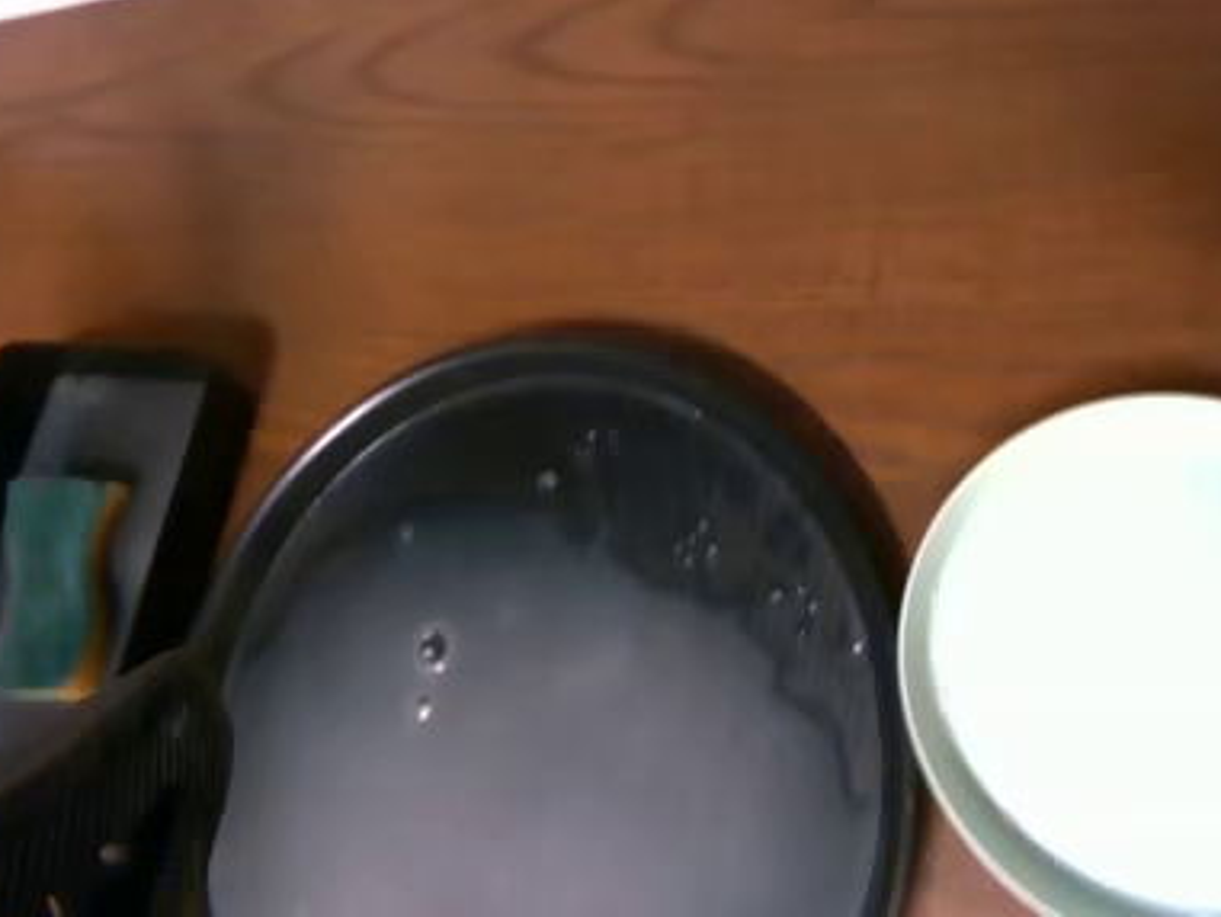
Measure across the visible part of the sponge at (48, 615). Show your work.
True span ≈ 11.2 cm
Edges: (33, 695), (75, 478)
Apparent span = √((75 − 33)² + (695 − 478)²) = 221 px
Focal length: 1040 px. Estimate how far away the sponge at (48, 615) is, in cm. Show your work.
Depth = focal length × true span ÷ apparent span = 1040 × 11.2 ÷ 221 = 52.7 cm
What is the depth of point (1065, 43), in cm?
47.1
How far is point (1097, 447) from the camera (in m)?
0.389
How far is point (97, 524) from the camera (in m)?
0.556
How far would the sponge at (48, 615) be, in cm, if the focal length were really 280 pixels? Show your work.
Depth = focal length × true span ÷ apparent span = 280 × 11.2 ÷ 221 = 14.2 cm
